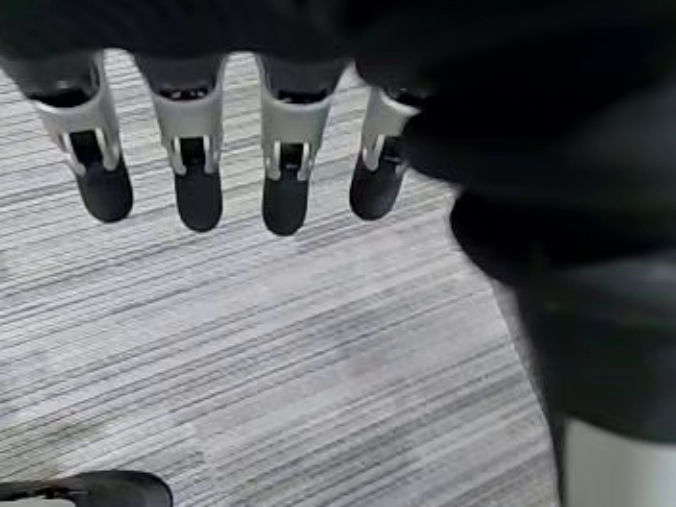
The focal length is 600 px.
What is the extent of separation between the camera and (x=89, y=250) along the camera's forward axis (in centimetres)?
62.1

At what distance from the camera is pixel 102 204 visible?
17.2 cm

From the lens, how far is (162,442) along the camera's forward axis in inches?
23.14

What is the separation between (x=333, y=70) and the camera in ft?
0.365

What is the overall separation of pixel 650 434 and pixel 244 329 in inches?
24.62

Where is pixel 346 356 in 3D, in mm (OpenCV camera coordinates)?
(11, 121, 697)

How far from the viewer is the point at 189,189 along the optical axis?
0.607 ft

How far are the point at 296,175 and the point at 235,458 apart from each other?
0.510 metres

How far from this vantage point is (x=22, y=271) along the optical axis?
1.933 feet

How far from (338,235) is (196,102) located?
23.26 inches

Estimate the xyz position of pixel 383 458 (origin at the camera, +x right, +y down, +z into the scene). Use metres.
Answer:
(0.054, 0.237, 0.677)

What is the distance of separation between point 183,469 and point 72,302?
20.8cm

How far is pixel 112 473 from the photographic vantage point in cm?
55.6

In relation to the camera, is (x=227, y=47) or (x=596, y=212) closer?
(x=596, y=212)

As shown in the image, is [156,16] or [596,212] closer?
[596,212]

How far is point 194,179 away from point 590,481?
5.79 inches

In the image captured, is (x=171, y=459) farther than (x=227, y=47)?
Yes

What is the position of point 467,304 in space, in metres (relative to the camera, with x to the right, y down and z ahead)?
(0.165, 0.067, 0.784)

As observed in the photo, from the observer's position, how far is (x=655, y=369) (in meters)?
0.047

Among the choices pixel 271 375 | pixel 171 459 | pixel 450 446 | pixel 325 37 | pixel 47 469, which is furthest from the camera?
pixel 450 446

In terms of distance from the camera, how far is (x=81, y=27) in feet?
0.263

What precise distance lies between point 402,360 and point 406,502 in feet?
0.550

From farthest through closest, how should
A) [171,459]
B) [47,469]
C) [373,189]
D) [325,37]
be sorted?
[171,459] → [47,469] → [373,189] → [325,37]
